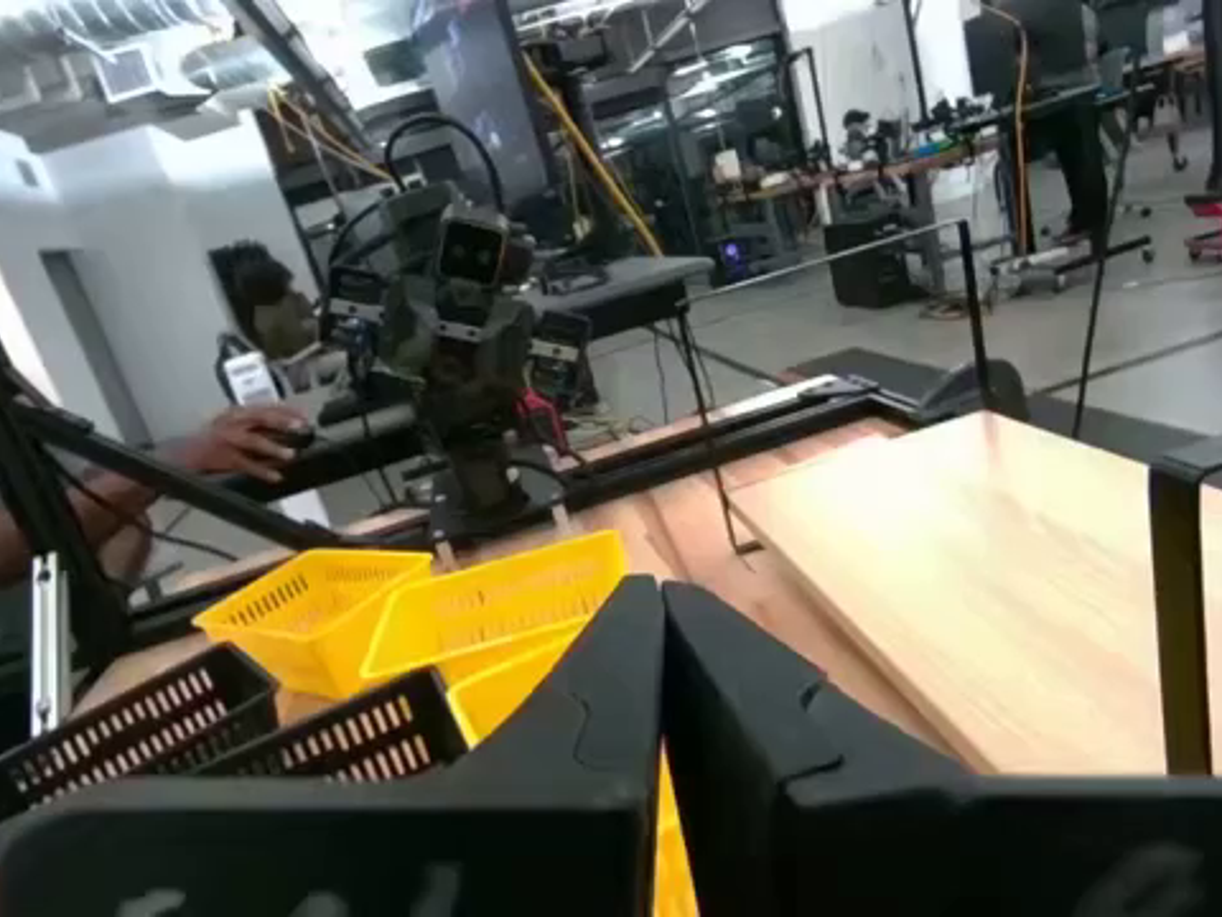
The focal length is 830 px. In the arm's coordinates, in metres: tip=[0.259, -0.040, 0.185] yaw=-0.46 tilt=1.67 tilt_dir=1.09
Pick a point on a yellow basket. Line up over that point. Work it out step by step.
Yellow basket: at (467, 620)
Going straight down, the gripper lands: below the picture
Gap right in the picture ~ -0.130 m
Gap up in the picture ~ 0.369 m
Picture right, in the arm's axes = (cos(yaw), sin(yaw)) = (cos(-0.46), sin(-0.46)) = (0.896, -0.444)
Picture up, in the arm's axes = (-sin(yaw), cos(yaw)) = (0.444, 0.896)
Move = gap right * picture right + gap up * picture up = -0.130 * (0.896, -0.444) + 0.369 * (0.444, 0.896) = (0.047, 0.388) m
Target = tip + move = (0.259, -0.040) + (0.047, 0.388) = (0.306, 0.348) m
Length of the move = sqrt(0.047**2 + 0.388**2) = 0.391 m
Already lined up (within 0.02 m)? 0.391 >= 0.02, so no
